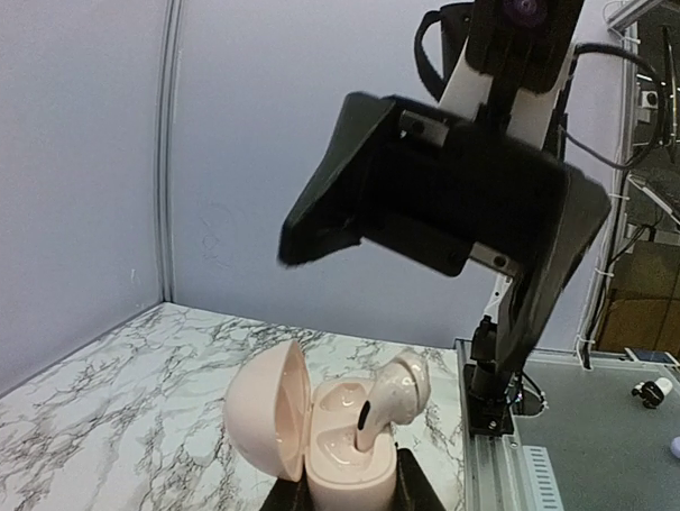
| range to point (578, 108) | 60.6 centimeters |
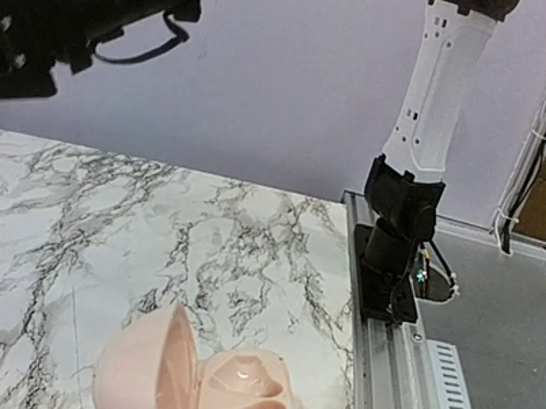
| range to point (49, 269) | 44.8 centimeters |
